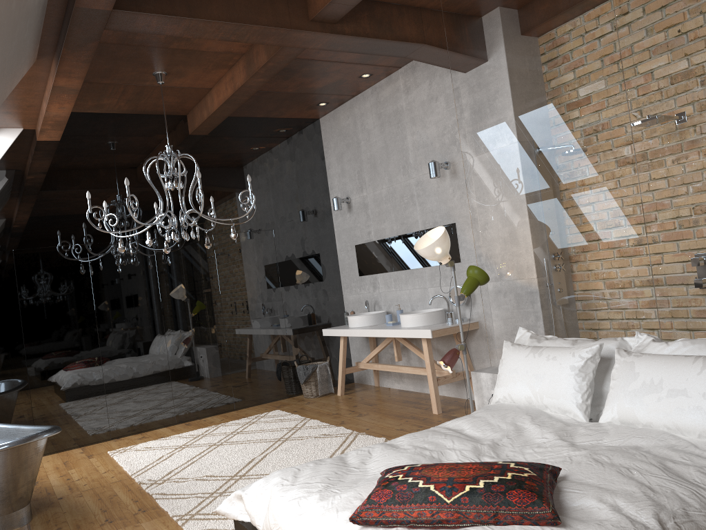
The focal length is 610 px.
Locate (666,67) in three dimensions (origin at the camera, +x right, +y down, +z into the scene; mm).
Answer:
(1680, -1059, 3277)

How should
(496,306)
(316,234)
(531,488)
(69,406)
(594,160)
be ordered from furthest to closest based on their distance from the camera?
(316,234) → (69,406) → (496,306) → (594,160) → (531,488)

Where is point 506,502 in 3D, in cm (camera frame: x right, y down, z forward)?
(52, 80, 207)

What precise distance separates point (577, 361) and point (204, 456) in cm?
316

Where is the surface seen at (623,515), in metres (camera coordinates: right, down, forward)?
(0.91, 0.84, 2.06)

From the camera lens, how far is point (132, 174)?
651 centimetres

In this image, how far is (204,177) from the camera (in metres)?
6.92

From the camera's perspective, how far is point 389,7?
4.71 m

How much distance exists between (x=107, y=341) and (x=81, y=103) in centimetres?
239

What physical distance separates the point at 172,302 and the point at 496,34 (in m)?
4.27

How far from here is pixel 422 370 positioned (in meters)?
5.99

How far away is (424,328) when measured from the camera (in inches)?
219

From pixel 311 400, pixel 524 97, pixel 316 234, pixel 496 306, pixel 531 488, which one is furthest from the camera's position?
pixel 316 234

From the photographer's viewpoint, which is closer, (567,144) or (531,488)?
(531,488)

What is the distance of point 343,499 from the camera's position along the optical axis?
2.49 metres

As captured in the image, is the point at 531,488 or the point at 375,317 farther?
the point at 375,317

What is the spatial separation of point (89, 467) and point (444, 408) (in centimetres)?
313

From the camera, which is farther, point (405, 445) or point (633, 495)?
point (405, 445)

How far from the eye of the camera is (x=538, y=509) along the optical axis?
2023 millimetres

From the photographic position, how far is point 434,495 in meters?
2.17

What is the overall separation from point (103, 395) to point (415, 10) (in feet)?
15.4

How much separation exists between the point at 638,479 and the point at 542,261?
201cm

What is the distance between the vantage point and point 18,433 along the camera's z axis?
445 cm
